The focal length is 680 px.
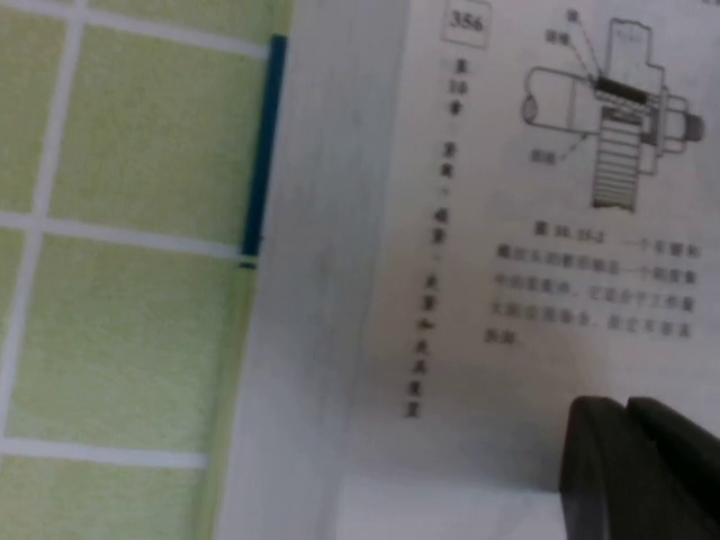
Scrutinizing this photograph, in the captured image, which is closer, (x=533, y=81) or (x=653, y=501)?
(x=653, y=501)

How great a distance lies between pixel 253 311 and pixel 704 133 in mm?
94

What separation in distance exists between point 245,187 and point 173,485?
5.7 cm

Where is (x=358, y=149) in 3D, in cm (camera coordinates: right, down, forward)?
(0.1, -2.4, 12.3)

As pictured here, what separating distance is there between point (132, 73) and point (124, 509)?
80 mm

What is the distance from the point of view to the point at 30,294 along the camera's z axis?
0.397 feet

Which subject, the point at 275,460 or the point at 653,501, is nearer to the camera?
the point at 653,501

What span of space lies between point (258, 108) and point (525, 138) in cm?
5.2

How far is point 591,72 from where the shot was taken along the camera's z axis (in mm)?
130

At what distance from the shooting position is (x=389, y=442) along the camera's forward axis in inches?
4.39

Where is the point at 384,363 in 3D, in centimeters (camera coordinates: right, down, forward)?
(0.5, 1.4, 11.3)

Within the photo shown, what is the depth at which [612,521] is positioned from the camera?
76 mm

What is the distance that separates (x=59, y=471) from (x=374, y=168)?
77mm

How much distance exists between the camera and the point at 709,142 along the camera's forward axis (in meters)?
0.134

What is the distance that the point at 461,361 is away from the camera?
117 mm

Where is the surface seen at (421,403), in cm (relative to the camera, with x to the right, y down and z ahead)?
(1.1, 2.1, 11.4)

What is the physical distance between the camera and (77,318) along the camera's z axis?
123 mm

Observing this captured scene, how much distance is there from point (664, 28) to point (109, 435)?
0.131 meters

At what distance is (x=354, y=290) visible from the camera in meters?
0.117

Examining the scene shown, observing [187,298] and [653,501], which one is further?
[187,298]

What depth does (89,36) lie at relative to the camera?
0.128m
